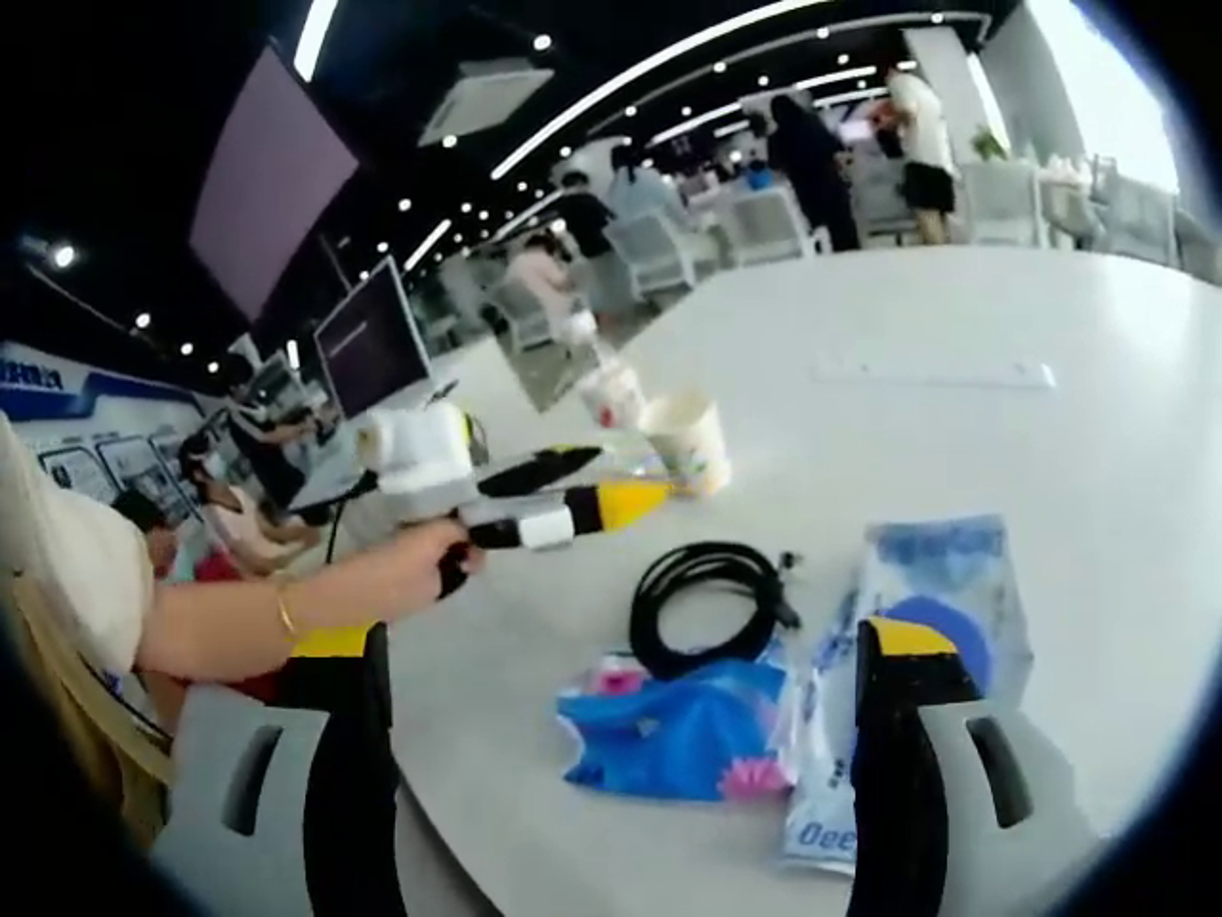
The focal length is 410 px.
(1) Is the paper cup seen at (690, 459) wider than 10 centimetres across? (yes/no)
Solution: No
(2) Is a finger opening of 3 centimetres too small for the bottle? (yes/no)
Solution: Yes
